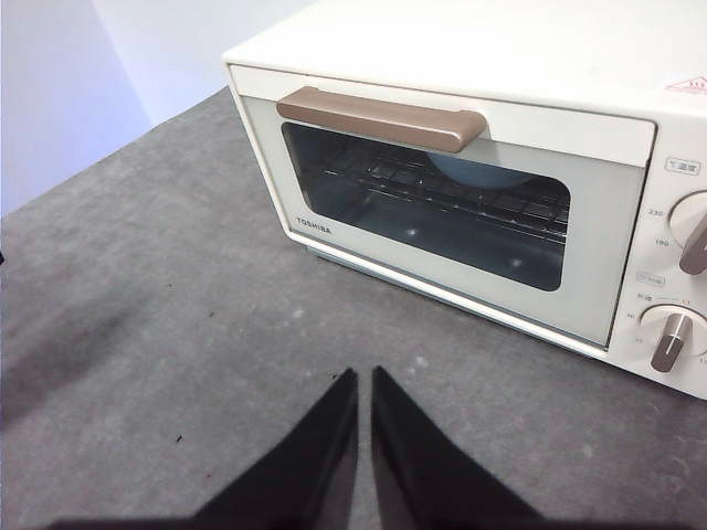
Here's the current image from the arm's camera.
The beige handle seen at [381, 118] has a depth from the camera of 282 millimeters.
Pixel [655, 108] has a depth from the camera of 214 millimeters.
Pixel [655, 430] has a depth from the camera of 316 millimeters.
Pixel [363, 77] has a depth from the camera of 300 millimeters.
